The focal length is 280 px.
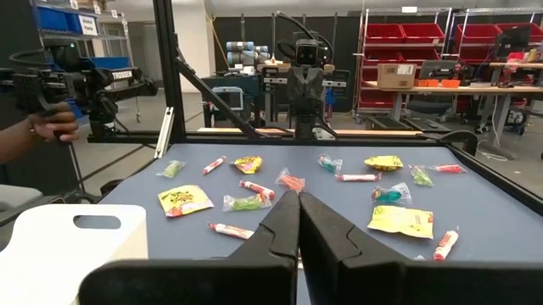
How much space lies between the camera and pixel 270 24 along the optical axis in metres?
4.46

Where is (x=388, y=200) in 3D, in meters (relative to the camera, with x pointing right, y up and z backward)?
(0.191, -0.077, -0.458)

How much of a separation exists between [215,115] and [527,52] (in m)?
4.01

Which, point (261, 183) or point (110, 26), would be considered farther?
point (110, 26)

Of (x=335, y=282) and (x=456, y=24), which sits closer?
(x=335, y=282)

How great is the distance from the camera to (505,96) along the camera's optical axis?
3052 mm

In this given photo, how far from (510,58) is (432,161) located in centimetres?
414.8

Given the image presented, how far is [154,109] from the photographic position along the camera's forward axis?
4553 mm

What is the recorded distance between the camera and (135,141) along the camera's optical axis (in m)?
0.80

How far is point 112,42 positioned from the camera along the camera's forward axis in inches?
165.38

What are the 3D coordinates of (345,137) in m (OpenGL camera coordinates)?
(0.204, 0.046, -0.781)

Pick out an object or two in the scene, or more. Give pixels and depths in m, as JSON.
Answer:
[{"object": "candy", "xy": [185, 201], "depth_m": 0.459}]

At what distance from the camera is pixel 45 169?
83.01 inches

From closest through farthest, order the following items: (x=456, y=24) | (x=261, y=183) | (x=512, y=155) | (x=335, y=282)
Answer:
(x=335, y=282) < (x=261, y=183) < (x=512, y=155) < (x=456, y=24)

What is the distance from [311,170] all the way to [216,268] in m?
0.56

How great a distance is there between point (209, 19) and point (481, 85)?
13.079 ft

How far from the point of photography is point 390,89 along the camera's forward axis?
9.228 feet

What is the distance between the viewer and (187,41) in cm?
474.5
